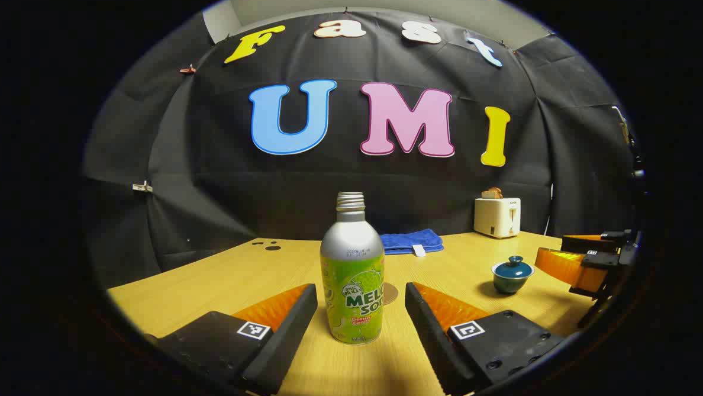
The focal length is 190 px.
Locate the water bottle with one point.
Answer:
(352,278)

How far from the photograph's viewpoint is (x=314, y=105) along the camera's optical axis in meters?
0.513

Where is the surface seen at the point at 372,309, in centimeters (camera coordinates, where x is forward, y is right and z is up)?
(14.4, 1.7, -11.3)

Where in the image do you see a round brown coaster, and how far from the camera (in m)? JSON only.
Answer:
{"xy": [391, 293], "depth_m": 0.264}

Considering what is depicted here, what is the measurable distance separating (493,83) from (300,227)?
0.993 metres

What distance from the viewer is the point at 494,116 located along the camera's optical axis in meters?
0.519

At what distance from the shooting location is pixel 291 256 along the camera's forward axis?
467 millimetres

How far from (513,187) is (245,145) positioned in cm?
101.8

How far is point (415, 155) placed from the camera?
0.559 meters

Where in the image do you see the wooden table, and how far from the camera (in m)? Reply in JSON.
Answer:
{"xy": [219, 278], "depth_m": 0.287}

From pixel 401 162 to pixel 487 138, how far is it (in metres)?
0.371

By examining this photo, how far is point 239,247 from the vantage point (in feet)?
1.712

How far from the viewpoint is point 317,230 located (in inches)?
23.92

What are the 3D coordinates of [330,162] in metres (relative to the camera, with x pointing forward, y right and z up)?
(0.559, -0.063, 0.119)

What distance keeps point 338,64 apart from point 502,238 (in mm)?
860

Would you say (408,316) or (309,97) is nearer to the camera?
(408,316)

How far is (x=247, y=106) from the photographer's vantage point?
1.654ft

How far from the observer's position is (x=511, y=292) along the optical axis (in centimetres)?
16.9

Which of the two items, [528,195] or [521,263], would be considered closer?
[521,263]

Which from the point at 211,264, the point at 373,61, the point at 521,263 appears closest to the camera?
the point at 521,263
